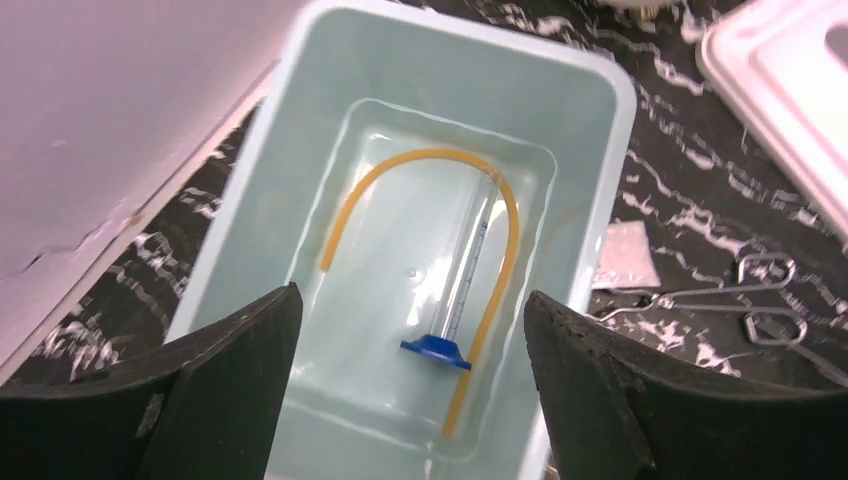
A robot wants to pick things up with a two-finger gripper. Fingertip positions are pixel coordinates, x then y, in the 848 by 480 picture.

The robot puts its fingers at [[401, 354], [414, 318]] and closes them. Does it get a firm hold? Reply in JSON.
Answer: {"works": false, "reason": "blocked"}

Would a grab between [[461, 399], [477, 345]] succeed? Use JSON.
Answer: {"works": false, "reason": "blocked"}

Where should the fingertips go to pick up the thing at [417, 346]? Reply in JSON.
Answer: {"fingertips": [[430, 369], [445, 324]]}

